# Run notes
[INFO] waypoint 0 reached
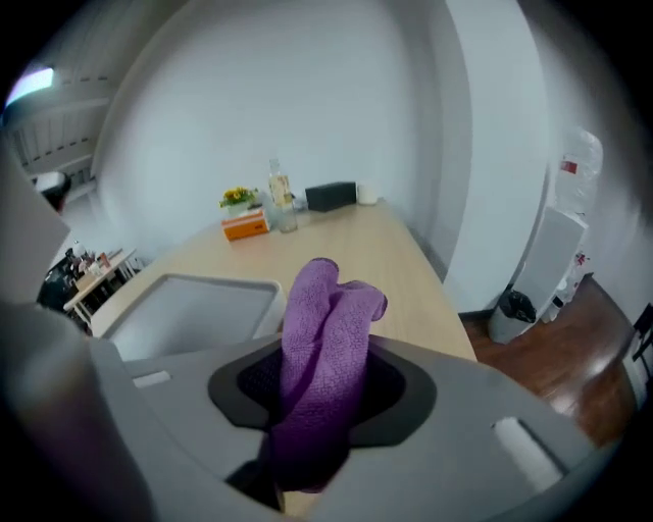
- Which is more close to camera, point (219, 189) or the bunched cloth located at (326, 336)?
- the bunched cloth located at (326, 336)
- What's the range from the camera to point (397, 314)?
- approx. 18 cm
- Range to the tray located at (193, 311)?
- approx. 21 cm
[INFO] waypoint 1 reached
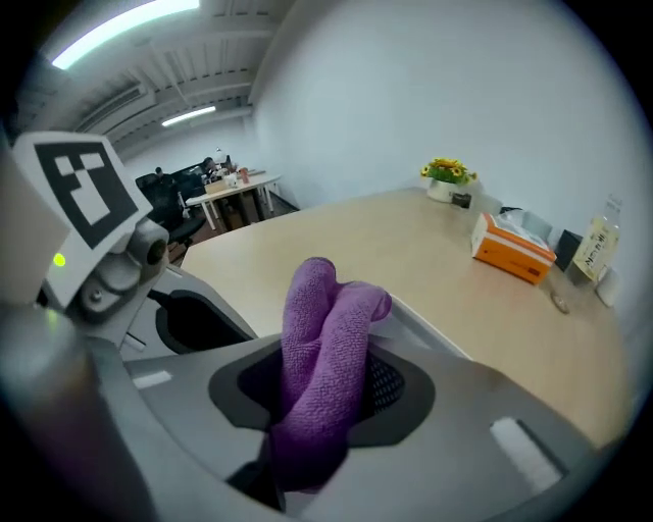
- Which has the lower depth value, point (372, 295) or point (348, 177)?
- point (372, 295)
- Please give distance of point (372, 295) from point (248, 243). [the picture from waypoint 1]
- approx. 31 cm
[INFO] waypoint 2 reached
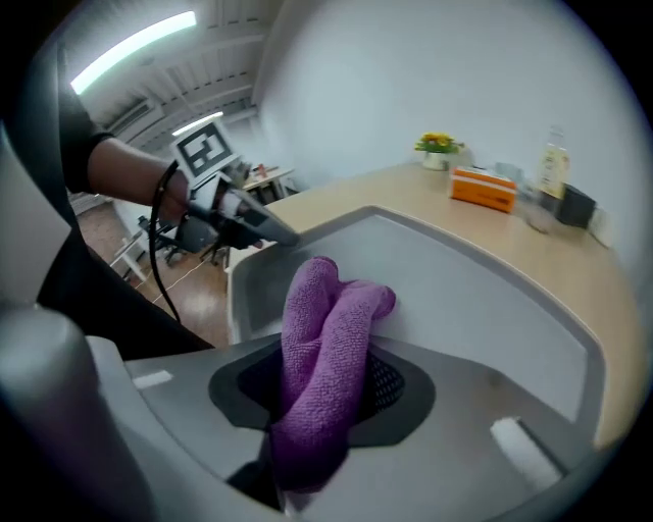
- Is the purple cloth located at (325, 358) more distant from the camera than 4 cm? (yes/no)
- yes
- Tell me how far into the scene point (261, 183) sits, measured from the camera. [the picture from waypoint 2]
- approx. 130 cm
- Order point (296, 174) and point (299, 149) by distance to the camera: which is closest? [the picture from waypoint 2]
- point (299, 149)
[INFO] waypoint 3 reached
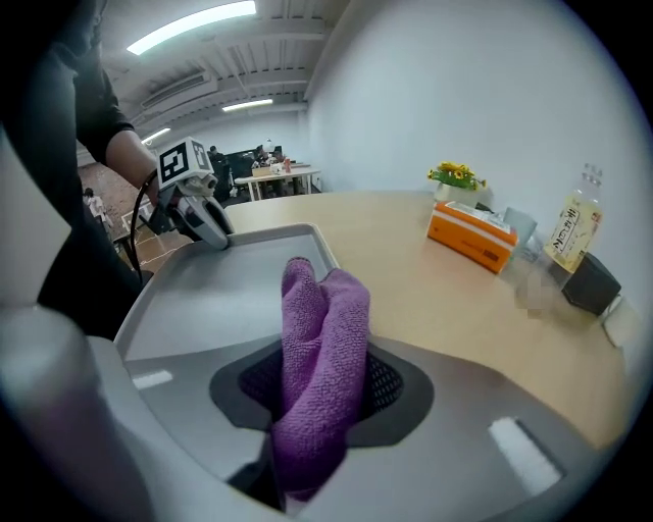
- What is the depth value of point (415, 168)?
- approx. 78 cm
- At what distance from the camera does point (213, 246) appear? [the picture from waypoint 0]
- approx. 49 cm
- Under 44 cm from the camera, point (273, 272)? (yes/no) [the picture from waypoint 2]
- yes
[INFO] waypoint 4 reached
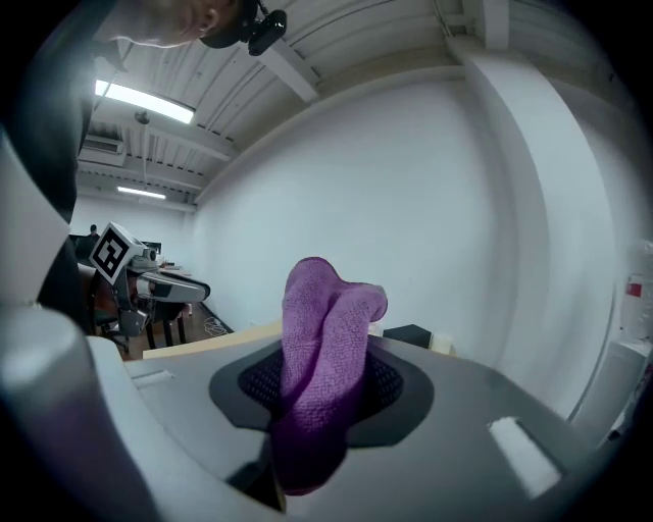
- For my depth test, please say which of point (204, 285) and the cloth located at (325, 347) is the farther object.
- point (204, 285)
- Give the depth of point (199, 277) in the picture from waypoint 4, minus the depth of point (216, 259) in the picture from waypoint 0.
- 239 cm
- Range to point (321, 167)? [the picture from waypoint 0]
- approx. 75 cm
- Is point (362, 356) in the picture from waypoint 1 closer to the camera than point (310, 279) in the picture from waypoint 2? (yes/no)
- yes
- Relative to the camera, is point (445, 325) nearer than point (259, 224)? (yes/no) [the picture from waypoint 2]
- yes
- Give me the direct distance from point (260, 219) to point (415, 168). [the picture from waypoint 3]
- approx. 94 cm
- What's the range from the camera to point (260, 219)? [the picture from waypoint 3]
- approx. 39 cm
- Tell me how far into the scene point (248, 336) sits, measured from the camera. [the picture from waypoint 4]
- approx. 68 cm
